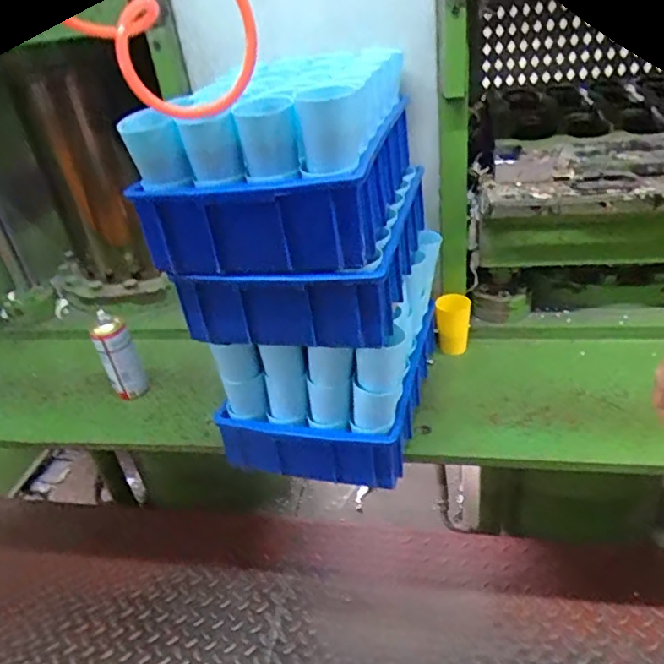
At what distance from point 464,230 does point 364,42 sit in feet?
1.150

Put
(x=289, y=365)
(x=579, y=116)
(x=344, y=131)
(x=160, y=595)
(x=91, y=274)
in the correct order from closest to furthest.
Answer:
(x=344, y=131) < (x=289, y=365) < (x=579, y=116) < (x=160, y=595) < (x=91, y=274)

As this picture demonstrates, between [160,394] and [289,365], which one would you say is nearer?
[289,365]

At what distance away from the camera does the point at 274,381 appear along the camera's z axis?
774mm

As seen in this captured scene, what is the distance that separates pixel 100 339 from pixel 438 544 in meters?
0.783

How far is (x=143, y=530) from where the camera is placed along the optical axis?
135.1cm

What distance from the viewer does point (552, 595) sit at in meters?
1.073

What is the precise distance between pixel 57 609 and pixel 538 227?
45.86 inches

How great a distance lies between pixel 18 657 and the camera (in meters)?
1.081

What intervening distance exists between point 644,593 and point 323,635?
593 mm

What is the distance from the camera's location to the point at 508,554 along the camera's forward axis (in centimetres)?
114.7

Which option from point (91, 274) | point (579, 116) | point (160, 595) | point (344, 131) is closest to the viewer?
point (344, 131)

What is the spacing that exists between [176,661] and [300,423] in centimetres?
59.2

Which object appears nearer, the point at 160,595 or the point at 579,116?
the point at 579,116

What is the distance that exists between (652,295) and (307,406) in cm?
67.0

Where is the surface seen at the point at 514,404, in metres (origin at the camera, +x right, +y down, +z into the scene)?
(0.301, 0.119, 0.944)

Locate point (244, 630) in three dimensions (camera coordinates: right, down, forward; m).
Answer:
(-0.165, 0.564, 1.083)

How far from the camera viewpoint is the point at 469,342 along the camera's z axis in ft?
3.514

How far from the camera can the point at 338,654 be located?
3.383 feet

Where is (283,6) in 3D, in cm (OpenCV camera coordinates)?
(-6.5, -43.9, 77.4)

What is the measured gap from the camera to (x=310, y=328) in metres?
0.696

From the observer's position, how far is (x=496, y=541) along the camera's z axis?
46.54 inches

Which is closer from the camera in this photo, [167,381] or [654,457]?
[654,457]
